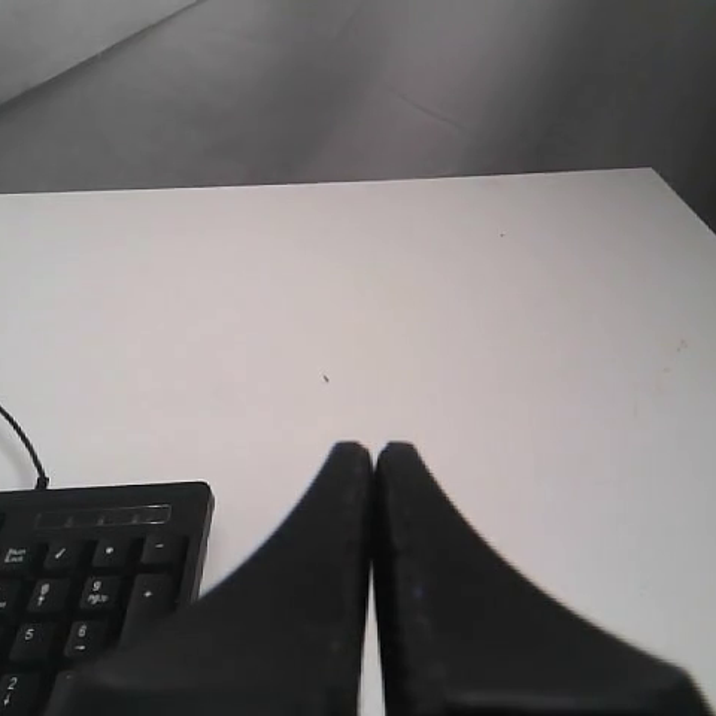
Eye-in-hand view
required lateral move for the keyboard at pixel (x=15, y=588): left
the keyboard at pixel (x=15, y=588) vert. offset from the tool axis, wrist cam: down: 122mm
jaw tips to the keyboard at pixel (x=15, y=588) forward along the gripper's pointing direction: 137mm
